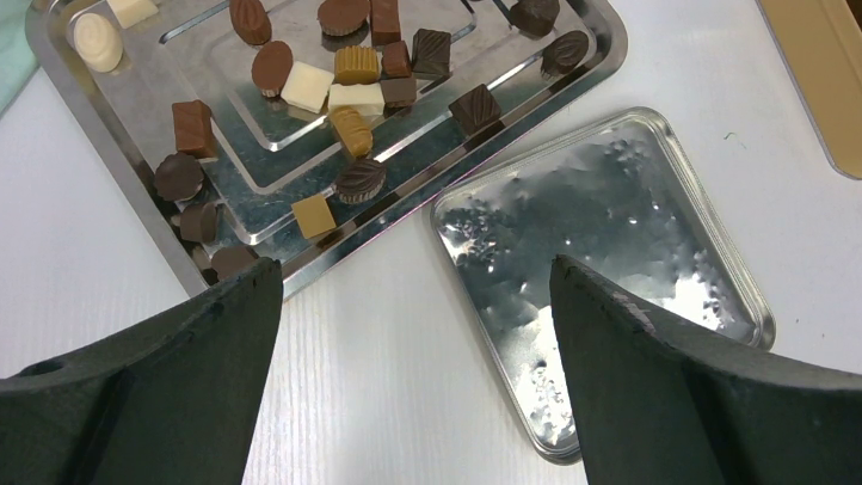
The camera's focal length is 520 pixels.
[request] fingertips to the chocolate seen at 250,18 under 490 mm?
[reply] Yes
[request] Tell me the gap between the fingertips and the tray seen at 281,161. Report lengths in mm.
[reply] 211 mm
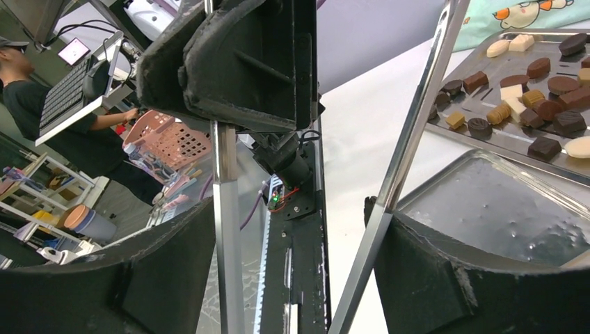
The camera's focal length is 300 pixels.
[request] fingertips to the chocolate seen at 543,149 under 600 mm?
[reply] Yes
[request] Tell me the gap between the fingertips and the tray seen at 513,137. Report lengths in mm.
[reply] 426 mm
